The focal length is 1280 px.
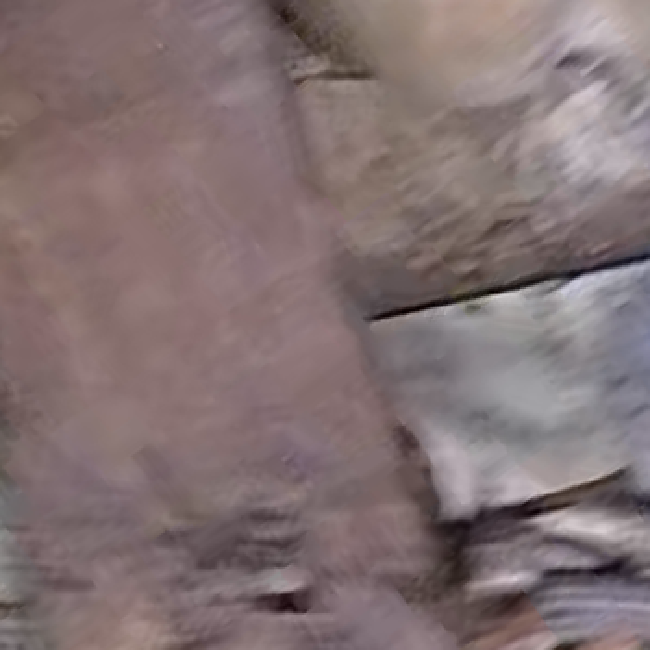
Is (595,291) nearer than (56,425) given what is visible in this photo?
No

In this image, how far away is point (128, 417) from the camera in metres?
0.269

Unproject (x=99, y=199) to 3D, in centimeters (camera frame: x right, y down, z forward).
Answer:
(-5.1, -2.8, 29.0)

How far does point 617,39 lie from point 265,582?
0.886 feet

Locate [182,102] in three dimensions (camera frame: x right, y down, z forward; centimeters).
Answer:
(-3.3, -5.1, 29.5)

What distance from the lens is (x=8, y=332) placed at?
0.924 feet

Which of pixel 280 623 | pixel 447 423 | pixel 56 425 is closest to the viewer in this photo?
pixel 280 623

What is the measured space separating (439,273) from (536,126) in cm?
6.3

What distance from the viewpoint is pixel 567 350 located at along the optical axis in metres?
0.401

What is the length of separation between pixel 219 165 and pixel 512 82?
16.0 cm

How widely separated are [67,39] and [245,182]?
0.205ft

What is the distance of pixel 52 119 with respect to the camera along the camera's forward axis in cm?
29.9

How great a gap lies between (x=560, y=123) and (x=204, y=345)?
20.8cm

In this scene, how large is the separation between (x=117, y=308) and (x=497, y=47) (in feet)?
0.579

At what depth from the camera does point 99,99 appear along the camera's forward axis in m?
0.300

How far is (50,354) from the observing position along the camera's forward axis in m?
0.278

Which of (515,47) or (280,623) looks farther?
(515,47)

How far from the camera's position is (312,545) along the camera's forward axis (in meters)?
0.250

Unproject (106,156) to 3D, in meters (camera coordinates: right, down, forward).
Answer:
(-0.050, -0.038, 0.294)

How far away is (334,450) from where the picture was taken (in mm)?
257

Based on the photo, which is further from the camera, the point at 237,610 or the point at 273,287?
the point at 273,287

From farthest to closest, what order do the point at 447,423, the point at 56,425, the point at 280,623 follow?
the point at 447,423 > the point at 56,425 > the point at 280,623

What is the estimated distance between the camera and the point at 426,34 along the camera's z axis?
37.9 cm
